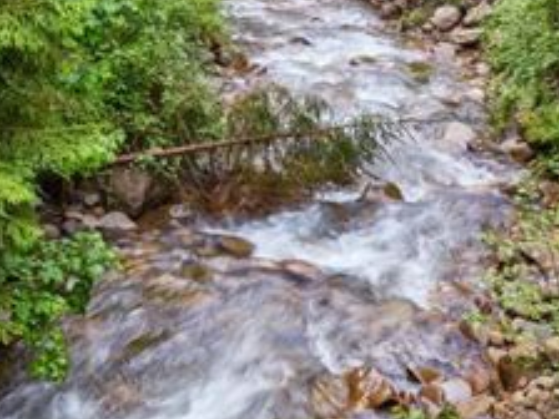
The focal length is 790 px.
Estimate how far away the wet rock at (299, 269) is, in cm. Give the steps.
Edges: (280, 262), (321, 277)
Real size ≈ 37.2 cm
Size in the image = √((321 − 280)² + (277 − 262)²) = 44 px
Distance = focal length × real size ÷ size in the image = 790 × 37.2 ÷ 44 = 667.9 cm
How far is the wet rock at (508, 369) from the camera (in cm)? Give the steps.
Edges: (506, 349), (506, 390)
Real size ≈ 26.0 cm
Size in the image = 390 − 349 = 41 px
Distance = focal length × real size ÷ size in the image = 790 × 26.0 ÷ 41 = 501.0 cm
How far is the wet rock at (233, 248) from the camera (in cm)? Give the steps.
Edges: (216, 241), (254, 251)
Real size ≈ 34.5 cm
Size in the image = √((254 − 216)² + (251 − 241)²) = 39 px
Distance = focal length × real size ÷ size in the image = 790 × 34.5 ÷ 39 = 698.8 cm
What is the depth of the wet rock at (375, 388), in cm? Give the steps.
Edges: (348, 392), (397, 392)
Real size ≈ 32.2 cm
Size in the image = 397 − 348 = 49 px
Distance = focal length × real size ÷ size in the image = 790 × 32.2 ÷ 49 = 519.1 cm
